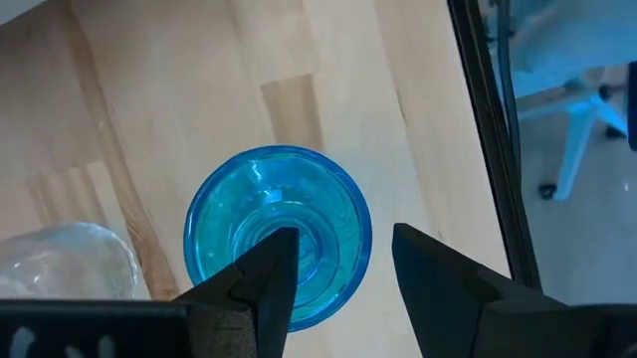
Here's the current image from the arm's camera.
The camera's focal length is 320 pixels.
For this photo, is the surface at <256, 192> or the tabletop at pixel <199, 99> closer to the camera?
the surface at <256, 192>
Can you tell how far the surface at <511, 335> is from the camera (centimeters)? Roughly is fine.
about 5cm
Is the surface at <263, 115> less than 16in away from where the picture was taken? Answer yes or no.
yes
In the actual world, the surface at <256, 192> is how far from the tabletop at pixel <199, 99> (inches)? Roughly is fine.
about 4in
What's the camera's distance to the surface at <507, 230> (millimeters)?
about 223mm
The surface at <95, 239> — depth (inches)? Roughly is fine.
about 7in
